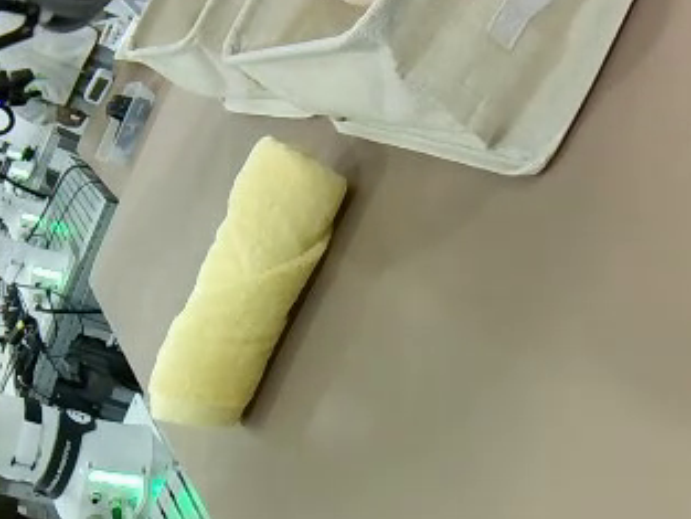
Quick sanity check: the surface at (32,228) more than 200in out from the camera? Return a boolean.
False
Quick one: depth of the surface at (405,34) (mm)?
370mm.
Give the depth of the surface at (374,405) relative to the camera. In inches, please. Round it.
19in.
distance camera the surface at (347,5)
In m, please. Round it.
0.63m.
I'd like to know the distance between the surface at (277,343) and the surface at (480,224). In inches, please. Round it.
8in.
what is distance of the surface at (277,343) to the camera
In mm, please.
594mm.
